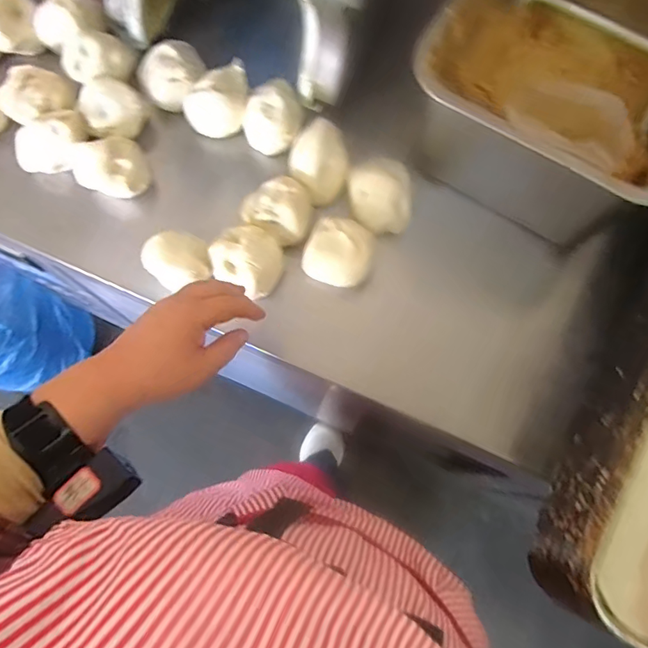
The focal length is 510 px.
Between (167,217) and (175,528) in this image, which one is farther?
(167,217)

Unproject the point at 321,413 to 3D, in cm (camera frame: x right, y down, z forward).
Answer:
(-0.7, 22.3, 125.9)

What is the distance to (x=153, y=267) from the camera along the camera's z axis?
1.725 ft

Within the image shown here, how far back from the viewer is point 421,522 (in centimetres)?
121.7

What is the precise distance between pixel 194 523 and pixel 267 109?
45.0cm

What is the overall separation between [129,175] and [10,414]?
30.6cm

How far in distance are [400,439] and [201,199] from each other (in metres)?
0.756

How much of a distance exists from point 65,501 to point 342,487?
99.2 centimetres

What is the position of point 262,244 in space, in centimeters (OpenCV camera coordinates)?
(-6.3, -8.1, 52.2)

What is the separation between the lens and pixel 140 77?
60.7 cm

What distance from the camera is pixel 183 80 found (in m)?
0.585

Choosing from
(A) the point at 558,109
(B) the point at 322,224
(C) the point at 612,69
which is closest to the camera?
(A) the point at 558,109

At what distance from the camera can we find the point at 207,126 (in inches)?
23.24

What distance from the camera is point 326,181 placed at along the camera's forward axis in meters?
0.565

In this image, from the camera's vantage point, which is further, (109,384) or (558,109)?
(558,109)

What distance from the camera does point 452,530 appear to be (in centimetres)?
118.9

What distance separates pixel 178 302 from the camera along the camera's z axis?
397mm

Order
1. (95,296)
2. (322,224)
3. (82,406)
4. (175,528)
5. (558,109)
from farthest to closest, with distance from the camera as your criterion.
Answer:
1. (95,296)
2. (322,224)
3. (558,109)
4. (82,406)
5. (175,528)

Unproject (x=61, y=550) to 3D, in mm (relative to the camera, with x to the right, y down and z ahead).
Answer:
(-128, 110, 244)

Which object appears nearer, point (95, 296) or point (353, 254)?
point (353, 254)

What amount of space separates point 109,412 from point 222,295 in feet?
0.424

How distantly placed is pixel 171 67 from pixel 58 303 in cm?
75.6

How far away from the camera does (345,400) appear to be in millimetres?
1257
